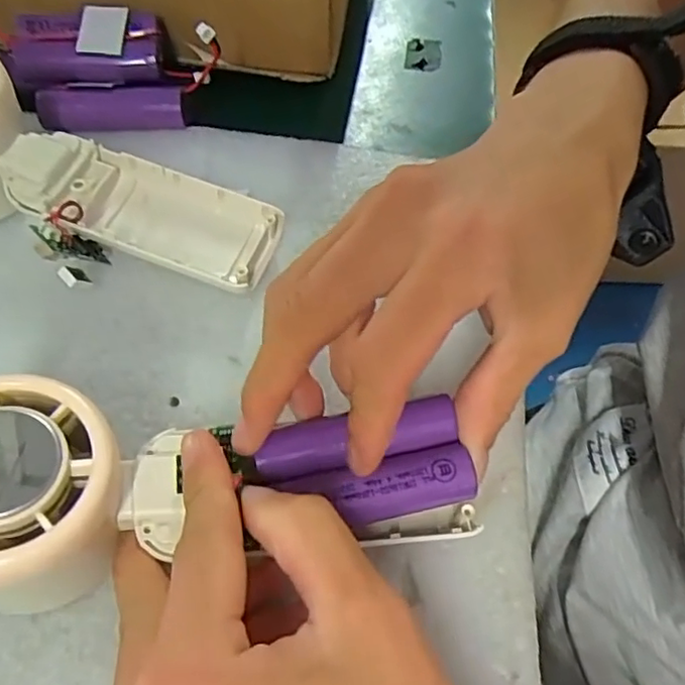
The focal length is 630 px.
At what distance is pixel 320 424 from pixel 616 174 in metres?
0.126

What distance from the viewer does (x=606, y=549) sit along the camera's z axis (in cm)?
31.0

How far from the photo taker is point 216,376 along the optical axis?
0.785 feet

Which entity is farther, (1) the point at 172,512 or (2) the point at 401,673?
(1) the point at 172,512

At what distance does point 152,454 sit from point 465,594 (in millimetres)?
109

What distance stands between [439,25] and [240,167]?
175 millimetres

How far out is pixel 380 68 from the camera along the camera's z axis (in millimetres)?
355

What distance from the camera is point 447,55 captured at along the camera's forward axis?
1.197 ft

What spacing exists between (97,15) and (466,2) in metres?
0.224

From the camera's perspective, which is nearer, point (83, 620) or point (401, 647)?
point (401, 647)

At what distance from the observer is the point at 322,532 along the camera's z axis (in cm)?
15.8

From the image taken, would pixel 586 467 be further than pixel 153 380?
Yes

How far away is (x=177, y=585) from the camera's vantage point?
0.146 meters

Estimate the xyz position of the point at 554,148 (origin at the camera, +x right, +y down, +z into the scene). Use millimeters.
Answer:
(65, -60, 195)

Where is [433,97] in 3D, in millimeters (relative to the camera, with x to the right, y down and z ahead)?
(49, -133, 344)

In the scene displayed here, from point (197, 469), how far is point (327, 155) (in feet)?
0.589

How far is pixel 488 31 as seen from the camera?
0.382 m

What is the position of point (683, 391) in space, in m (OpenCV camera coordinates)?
(0.161, 0.023, 0.300)

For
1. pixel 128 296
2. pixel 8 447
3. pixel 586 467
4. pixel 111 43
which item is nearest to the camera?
pixel 8 447

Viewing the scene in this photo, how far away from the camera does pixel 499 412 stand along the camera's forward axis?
0.656 ft

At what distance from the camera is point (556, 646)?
12.41 inches

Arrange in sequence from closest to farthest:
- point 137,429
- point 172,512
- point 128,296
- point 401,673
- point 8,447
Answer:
point 401,673 → point 8,447 → point 172,512 → point 137,429 → point 128,296

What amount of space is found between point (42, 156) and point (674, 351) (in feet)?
0.970
